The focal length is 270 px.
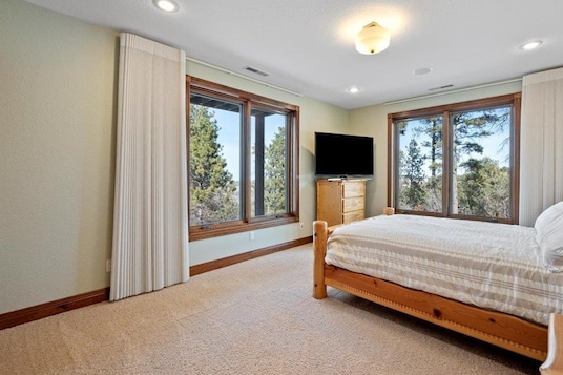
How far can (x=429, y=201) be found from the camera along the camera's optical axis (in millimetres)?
4439

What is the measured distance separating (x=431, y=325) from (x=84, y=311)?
2.93 metres

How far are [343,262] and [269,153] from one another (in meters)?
2.33

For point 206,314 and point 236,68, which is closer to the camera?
point 206,314

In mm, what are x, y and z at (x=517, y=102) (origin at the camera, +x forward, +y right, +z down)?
(3437, 3252, -1172)

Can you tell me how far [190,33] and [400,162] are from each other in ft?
12.7

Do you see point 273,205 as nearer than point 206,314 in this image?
No

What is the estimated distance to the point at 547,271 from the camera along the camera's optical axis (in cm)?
149

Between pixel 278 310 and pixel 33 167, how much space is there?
2352mm

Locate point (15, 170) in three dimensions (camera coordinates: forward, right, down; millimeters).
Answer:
(2309, -2072, -141)

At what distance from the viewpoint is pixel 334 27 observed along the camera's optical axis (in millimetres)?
2410

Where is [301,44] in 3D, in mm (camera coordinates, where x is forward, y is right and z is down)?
(2780, 227, -1504)

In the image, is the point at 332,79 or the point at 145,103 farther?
the point at 332,79

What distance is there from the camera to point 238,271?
3.48 meters

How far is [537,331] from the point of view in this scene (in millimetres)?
1483

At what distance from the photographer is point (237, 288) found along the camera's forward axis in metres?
2.98

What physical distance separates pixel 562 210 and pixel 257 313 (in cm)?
262

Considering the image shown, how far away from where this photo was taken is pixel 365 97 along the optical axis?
15.0ft

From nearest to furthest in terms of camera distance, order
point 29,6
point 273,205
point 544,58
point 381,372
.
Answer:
point 381,372 < point 29,6 < point 544,58 < point 273,205

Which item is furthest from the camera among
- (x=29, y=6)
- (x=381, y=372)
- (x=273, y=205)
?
(x=273, y=205)

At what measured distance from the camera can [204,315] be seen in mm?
2432

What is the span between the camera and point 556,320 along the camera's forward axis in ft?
3.55

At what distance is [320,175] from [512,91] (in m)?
3.06
